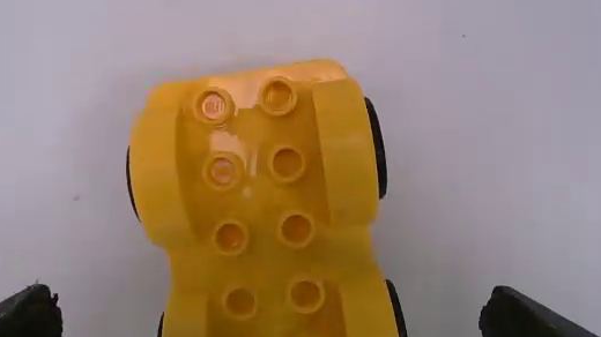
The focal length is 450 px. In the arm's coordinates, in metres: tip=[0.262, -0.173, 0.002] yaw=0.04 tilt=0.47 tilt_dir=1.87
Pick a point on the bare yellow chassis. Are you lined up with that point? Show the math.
Bare yellow chassis: pixel (269, 261)
Going straight down, the gripper lands at: (274, 293)
Error right in the picture ≈ -0.001 m
Error up in the picture ≈ 0.008 m
Picture right, in the arm's axes = (cos(yaw), sin(yaw)) = (cos(0.04), sin(0.04)) = (0.999, 0.040)
Picture up, in the arm's axes = (-sin(yaw), cos(yaw)) = (-0.040, 0.999)
Move = error right × picture right + error up × picture up = -0.001 × (0.999, 0.040) + 0.008 × (-0.040, 0.999) = (-0.001, 0.008) m
Goal = tip + move = (0.262, -0.173) + (-0.001, 0.008) = (0.261, -0.165) m
Length of the move = √((-0.001)² + 0.008²) = 0.008 m
Lined up (within 0.02 m)? 0.008 < 0.02, so yes
